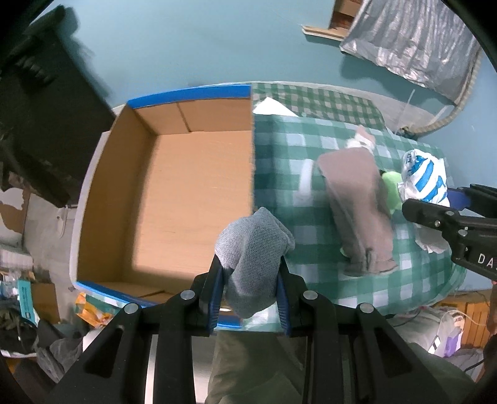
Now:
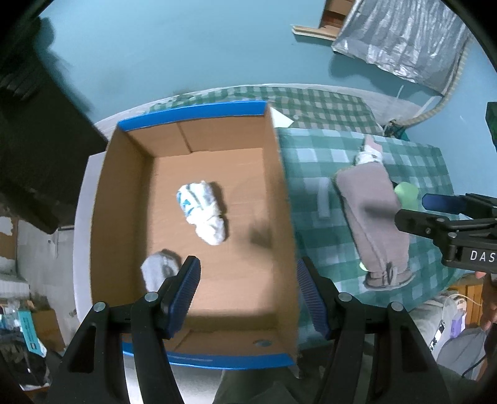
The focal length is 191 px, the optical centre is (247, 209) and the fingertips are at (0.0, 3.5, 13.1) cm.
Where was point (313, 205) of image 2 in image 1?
[295, 184]
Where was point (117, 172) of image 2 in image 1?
[122, 143]
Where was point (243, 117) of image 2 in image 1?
[232, 99]
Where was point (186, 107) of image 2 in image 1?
[185, 89]
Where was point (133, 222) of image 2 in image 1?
[131, 192]
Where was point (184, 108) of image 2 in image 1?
[183, 90]
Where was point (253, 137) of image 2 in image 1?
[242, 119]
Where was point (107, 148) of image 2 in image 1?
[114, 123]
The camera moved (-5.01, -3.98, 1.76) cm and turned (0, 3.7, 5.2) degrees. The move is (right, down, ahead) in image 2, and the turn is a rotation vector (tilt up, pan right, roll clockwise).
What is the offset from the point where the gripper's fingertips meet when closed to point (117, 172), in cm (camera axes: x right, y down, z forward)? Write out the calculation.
Same point in image 1: (122, 143)
Lens distortion: too large to triangulate
Estimated depth ≈ 22.9 cm
Right of the camera ≈ -19.0 cm
Down from the camera ≈ -5.4 cm
From the fingertips = (right, down, depth) − fingertips = (-19.0, -5.4, 22.9) − (0.0, 3.5, 13.1) = (-19.0, -8.9, 9.8) cm
Would closing now pinch that exact spot? no
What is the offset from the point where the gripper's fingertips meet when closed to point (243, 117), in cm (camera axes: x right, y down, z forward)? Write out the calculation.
Same point in image 1: (232, 99)
Lens distortion: too large to triangulate
Estimated depth ≈ 24.1 cm
Right of the camera ≈ -0.5 cm
Down from the camera ≈ -12.6 cm
From the fingertips = (right, down, depth) − fingertips = (-0.5, -12.6, 24.1) − (0.0, 3.5, 13.1) = (-0.5, -16.1, 11.0) cm
Would closing now pinch that exact spot? no
